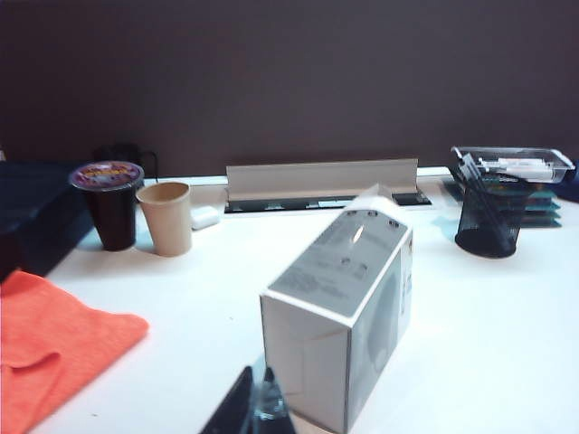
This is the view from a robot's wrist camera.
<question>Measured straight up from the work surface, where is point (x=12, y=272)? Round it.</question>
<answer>Its height is 3 cm.</answer>
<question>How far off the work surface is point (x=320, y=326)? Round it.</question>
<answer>Its height is 11 cm.</answer>
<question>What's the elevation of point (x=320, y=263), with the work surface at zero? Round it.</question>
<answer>It's 13 cm up.</answer>
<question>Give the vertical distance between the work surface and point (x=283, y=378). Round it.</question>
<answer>Its height is 4 cm.</answer>
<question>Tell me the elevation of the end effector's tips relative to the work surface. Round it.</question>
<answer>The tips are 24 cm up.</answer>
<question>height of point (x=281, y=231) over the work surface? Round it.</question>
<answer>It's 0 cm up.</answer>
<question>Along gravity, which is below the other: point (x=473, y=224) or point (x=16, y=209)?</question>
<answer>Point (x=473, y=224) is lower.</answer>
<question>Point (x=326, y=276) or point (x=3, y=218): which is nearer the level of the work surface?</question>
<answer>Point (x=3, y=218) is lower.</answer>
